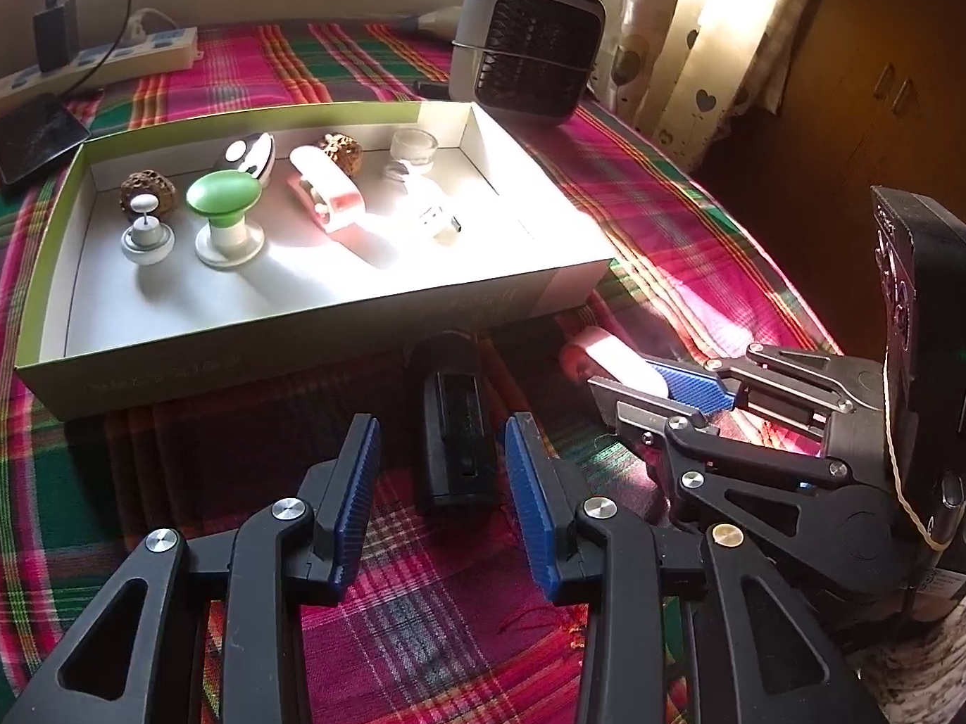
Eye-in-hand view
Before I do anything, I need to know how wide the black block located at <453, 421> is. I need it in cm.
2.1 cm
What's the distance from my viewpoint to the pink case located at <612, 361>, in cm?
16.6 cm
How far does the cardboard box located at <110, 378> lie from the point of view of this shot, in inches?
4.3 in
